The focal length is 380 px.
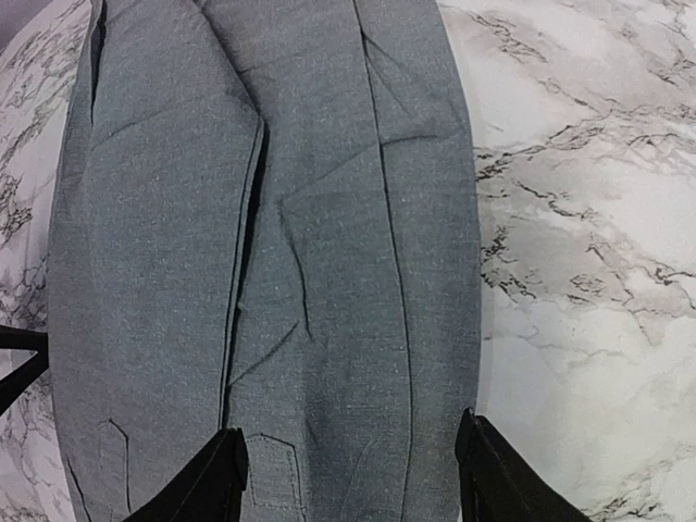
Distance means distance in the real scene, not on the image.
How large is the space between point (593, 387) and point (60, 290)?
0.945 ft

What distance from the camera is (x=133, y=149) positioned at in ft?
0.603

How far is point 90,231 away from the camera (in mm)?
187

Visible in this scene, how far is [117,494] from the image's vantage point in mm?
167

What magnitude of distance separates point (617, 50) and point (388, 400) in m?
0.188

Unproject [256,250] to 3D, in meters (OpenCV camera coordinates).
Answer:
(-0.034, -0.003, 0.150)

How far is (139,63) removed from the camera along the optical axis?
7.43 inches

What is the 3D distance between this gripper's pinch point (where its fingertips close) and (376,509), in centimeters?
5.9

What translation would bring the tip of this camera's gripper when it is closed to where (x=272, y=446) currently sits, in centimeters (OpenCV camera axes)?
(-2.9, 2.6, 4.7)

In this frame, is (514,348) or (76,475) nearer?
(514,348)

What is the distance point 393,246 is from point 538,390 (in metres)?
0.079

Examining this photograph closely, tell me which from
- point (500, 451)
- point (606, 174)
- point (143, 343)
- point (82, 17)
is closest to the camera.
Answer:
point (500, 451)

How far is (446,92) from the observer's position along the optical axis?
141 millimetres

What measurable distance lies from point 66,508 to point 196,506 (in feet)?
0.873

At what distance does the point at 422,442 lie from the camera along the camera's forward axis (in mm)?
126

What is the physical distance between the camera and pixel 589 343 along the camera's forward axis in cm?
11.8

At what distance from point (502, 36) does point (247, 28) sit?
131mm

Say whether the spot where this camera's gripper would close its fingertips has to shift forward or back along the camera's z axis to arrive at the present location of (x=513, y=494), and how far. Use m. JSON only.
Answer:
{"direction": "back", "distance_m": 0.034}

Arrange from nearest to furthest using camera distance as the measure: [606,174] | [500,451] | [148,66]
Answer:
[500,451] → [606,174] → [148,66]

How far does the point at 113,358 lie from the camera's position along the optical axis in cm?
17.3

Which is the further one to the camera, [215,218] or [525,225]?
[215,218]

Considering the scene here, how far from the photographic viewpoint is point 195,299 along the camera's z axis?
6.12 inches

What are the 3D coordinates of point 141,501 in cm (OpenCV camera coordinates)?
(-11.2, 13.8, 16.1)

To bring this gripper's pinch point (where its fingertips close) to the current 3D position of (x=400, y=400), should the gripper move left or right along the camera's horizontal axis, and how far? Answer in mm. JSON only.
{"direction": "right", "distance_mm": 22}

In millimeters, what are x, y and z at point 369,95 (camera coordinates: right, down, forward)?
(13, -69, 148)

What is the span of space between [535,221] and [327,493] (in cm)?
13.5

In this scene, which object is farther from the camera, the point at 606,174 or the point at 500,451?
the point at 606,174
